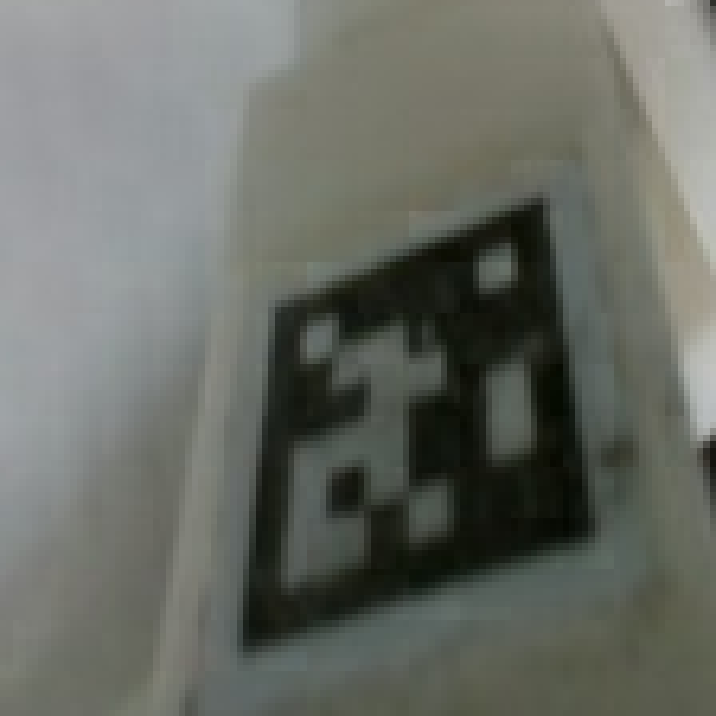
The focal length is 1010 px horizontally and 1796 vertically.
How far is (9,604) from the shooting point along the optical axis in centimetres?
15.3

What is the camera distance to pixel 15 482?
0.145m

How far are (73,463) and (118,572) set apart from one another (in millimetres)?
12

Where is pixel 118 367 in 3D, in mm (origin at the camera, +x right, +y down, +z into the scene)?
(-33, 1, 137)

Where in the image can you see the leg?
[425, 444]

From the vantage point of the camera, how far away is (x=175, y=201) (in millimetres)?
128

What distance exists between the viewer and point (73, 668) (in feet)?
0.513

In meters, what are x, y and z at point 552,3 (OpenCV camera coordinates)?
(0.022, -0.023, 0.114)

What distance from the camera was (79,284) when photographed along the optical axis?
0.436ft

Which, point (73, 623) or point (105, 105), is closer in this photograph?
point (105, 105)

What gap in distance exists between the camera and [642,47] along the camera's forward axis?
11.6 centimetres

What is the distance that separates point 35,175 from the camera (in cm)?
12.8

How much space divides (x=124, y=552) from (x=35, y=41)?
0.152 ft

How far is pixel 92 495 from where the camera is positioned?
145 mm

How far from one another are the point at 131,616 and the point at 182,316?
0.107 feet
